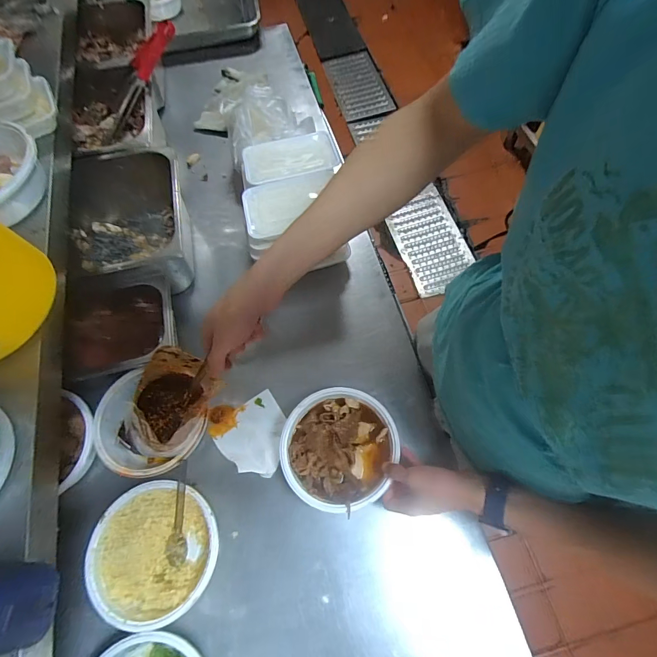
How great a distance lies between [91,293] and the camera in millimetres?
689

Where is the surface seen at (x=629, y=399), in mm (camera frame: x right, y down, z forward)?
(193, 45, 243)

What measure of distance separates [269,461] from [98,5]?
3.853 feet

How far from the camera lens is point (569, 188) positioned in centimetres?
26.8

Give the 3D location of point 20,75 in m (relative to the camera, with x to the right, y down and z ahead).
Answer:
(-0.478, -0.393, 0.590)

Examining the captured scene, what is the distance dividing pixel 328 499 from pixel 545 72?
0.520 meters

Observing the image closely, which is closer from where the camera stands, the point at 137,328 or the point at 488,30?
the point at 488,30

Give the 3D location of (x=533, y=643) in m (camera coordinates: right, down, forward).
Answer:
(0.610, 0.938, 1.131)

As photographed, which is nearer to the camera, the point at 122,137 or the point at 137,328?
the point at 137,328

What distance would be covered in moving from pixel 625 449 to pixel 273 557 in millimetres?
478

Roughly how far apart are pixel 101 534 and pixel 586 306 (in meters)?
0.628

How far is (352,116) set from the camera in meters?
2.112

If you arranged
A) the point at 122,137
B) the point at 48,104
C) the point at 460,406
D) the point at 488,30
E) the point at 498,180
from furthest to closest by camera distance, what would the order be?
the point at 498,180
the point at 122,137
the point at 48,104
the point at 460,406
the point at 488,30

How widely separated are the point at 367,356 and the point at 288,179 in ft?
1.118

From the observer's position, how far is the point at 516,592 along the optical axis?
47.34 inches

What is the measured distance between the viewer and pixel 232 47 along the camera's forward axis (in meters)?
1.094

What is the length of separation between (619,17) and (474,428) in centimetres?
37.3

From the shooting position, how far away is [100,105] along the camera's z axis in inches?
33.06

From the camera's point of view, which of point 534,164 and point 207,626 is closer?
point 534,164

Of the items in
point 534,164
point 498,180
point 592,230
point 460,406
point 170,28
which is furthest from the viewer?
point 498,180

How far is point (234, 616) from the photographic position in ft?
1.682

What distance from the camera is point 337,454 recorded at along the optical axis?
1.785 ft

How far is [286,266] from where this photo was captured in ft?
1.350
